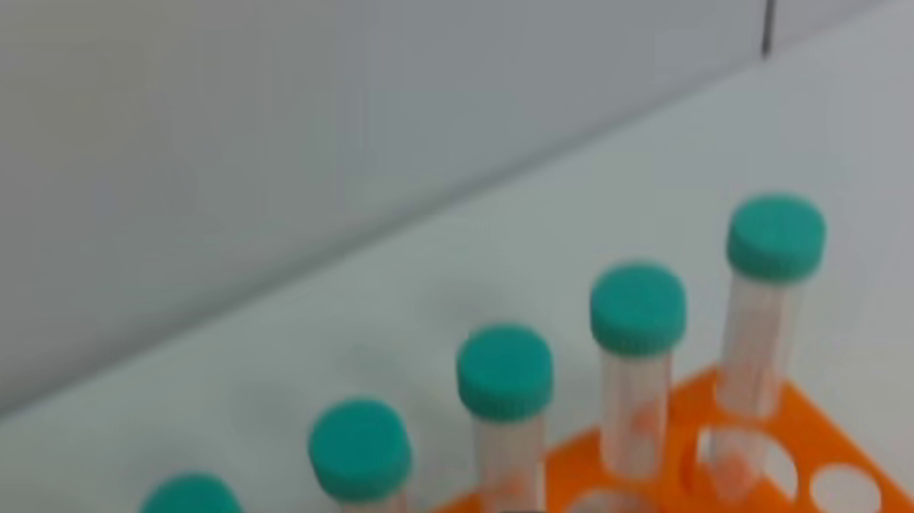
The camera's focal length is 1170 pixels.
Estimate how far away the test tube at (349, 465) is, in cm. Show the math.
Physical size ≈ 1.9 cm
Opposite edges: (312, 465), (411, 465)
Size in pixels = 411 - 312 = 99 px
Depth = focal length × physical size / size in pixels = 1170 × 1.9 / 99 = 22.5 cm
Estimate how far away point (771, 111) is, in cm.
46.9
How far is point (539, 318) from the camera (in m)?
0.408
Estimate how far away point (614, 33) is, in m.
0.452
